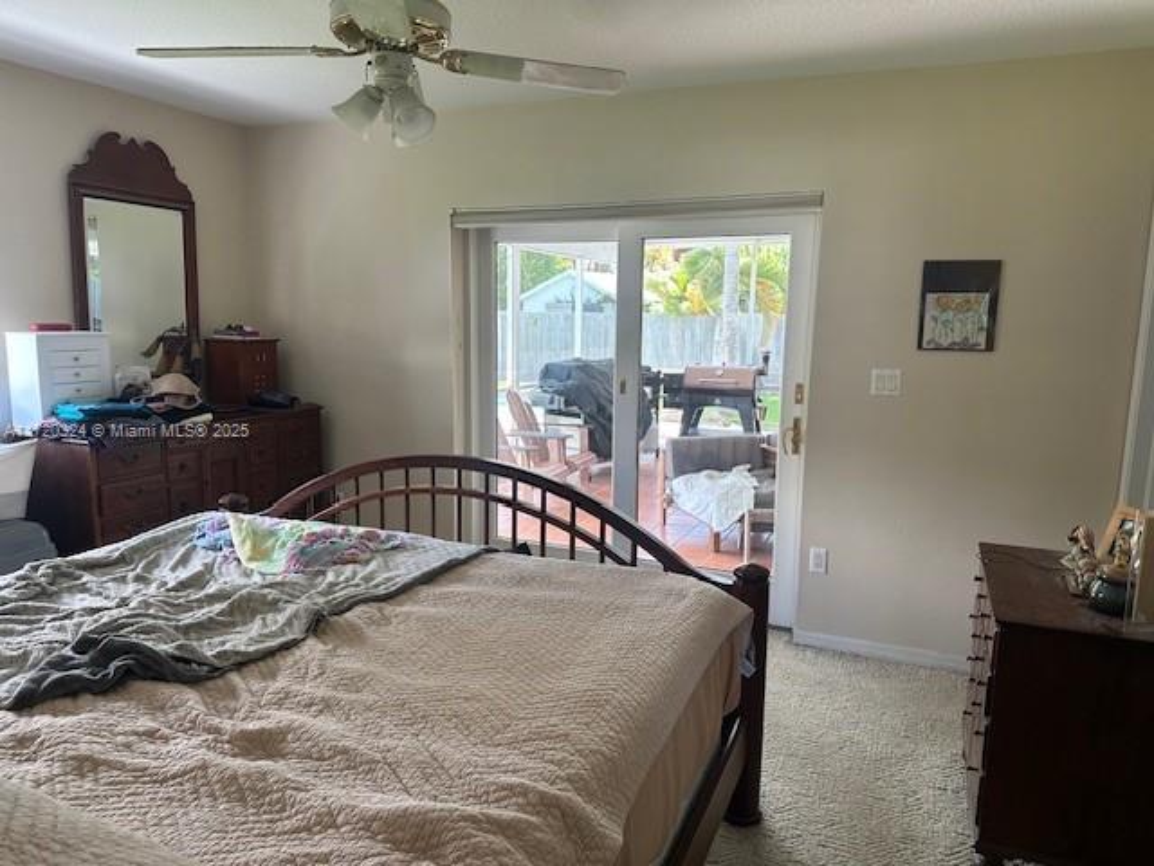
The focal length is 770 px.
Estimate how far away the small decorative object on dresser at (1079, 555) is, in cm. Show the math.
Opposite edges: (1075, 525), (1084, 594)
Real size ≈ 18.6 cm
Apparent size = √((1084 - 1075)² + (594 - 525)²) = 70 px
Depth = focal length · real size / apparent size = 770 · 18.6 / 70 = 204.6 cm
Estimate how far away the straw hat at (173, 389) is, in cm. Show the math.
Opposite edges: (146, 397), (201, 399)
Real size ≈ 26.8 cm
Apparent size = √((201 - 146)² + (399 - 397)²) = 55 px
Depth = focal length · real size / apparent size = 770 · 26.8 / 55 = 375.2 cm
